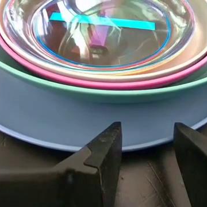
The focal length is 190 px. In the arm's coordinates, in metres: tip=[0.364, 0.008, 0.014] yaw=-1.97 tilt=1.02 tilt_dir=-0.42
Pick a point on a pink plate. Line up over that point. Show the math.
Pink plate: pixel (178, 76)
Where the gripper would land: (145, 145)
Gap right in the picture: about 0.022 m
Gap up in the picture: about 0.038 m
Picture right, in the arm's axes = (cos(yaw), sin(yaw)) = (cos(-1.97), sin(-1.97)) = (-0.389, -0.921)
Picture up, in the arm's axes = (-sin(yaw), cos(yaw)) = (0.921, -0.389)
Move = gap right * picture right + gap up * picture up = 0.022 * (-0.389, -0.921) + 0.038 * (0.921, -0.389) = (0.026, -0.035) m
New position = tip + move = (0.364, 0.008) + (0.026, -0.035) = (0.390, -0.027) m
Distance to move = sqrt(0.026^2 + (-0.035)^2) = 0.044 m
Lined up already (within 0.02 m)? 0.044 >= 0.02, so no
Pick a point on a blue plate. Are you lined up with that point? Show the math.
Blue plate: pixel (123, 112)
Where the gripper would land: (145, 145)
Gap right in the picture: about -0.014 m
Gap up in the picture: about 0.030 m
Picture right, in the arm's axes = (cos(yaw), sin(yaw)) = (cos(-1.97), sin(-1.97)) = (-0.389, -0.921)
Picture up, in the arm's axes = (-sin(yaw), cos(yaw)) = (0.921, -0.389)
Move = gap right * picture right + gap up * picture up = -0.014 * (-0.389, -0.921) + 0.030 * (0.921, -0.389) = (0.033, 0.001) m
New position = tip + move = (0.364, 0.008) + (0.033, 0.001) = (0.397, 0.009) m
Distance to move = sqrt(0.033^2 + 0.001^2) = 0.033 m
Lined up (within 0.02 m)? 0.033 >= 0.02, so no
